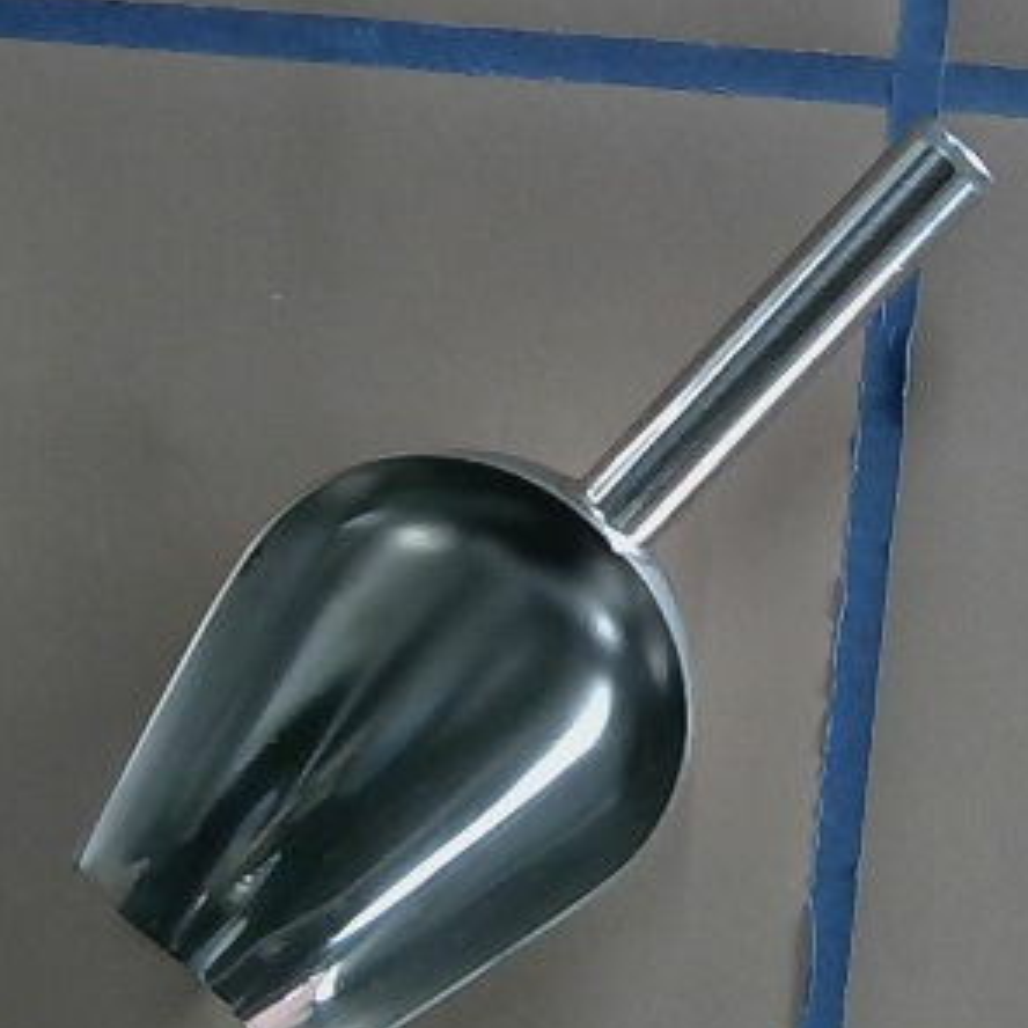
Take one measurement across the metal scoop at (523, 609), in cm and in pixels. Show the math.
Actual span ~ 23.5 cm
Endpoints: (192, 971), (955, 139)
Span in pixels = sqrt((955 - 192)**2 + (971 - 139)**2) = 1129 px
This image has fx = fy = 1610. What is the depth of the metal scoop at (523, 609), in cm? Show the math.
Distance = focal length * actual span / span in pixels = 1610 * 23.5 / 1129 = 33.5 cm
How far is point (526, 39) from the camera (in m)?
0.345
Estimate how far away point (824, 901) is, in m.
0.353
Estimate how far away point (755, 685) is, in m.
0.352
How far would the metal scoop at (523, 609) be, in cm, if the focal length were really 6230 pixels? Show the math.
Distance = focal length * actual span / span in pixels = 6230 * 23.5 / 1129 = 129.7 cm
